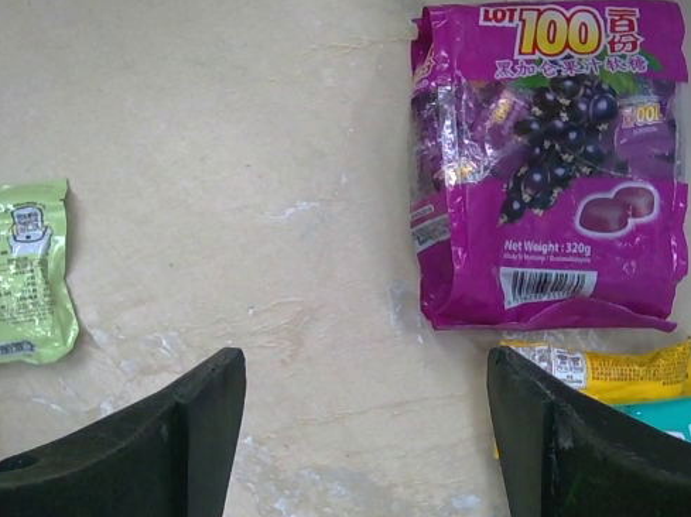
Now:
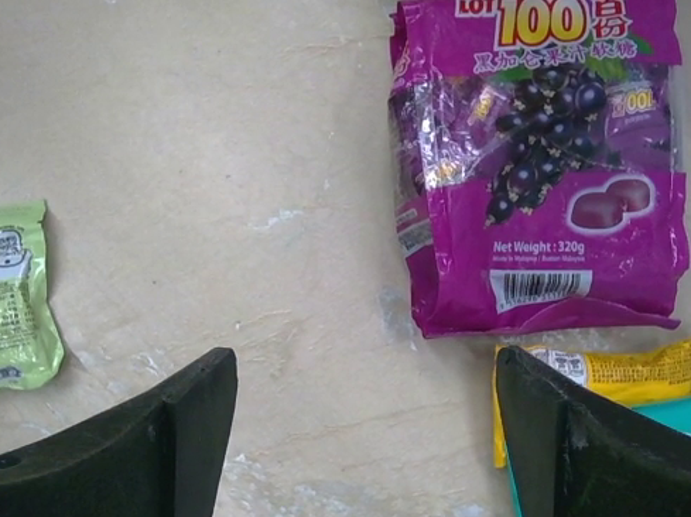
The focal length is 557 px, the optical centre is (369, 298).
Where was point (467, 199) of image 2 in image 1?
[483, 198]
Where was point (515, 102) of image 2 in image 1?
[532, 108]
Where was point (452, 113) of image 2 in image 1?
[472, 115]
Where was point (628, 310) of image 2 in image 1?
[628, 311]
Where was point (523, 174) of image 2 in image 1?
[537, 177]
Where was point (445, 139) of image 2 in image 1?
[466, 139]
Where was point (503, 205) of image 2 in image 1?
[516, 205]
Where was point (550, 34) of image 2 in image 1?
[567, 46]
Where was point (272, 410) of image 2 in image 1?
[280, 395]
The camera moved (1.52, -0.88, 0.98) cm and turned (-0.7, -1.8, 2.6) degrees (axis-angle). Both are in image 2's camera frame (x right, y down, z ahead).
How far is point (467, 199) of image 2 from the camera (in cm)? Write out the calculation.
In image 1: (483, 198)
Lens distortion: small
With the camera's turn undone = (483, 198) rotated by (0.7, 1.8, -2.6) degrees = (497, 185)
Shift in x = 497 − 467 = 30 px
Pixels from centre = 497 − 369 = 128 px
Depth = (focal length × move right − pixels from centre × move ahead) ÷ shift = (557 × 1.52 − 128 × 0.98) ÷ 30 = (846.64 − 125.44) ÷ 30 = 721.2 ÷ 30 = 24.0 cm
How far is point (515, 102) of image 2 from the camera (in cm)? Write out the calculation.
In image 1: (532, 108)
Lens distortion: small
With the camera's turn undone = (532, 108) rotated by (0.7, 1.8, -2.6) degrees = (543, 91)
Shift in x = 543 − 515 = 28 px
Pixels from centre = 543 − 369 = 174 px
Depth = (focal length × move right − pixels from centre × move ahead) ÷ shift = (557 × 1.52 − 174 × 0.98) ÷ 28 = (846.64 − 170.52) ÷ 28 = 676.12 ÷ 28 = 24.1 cm
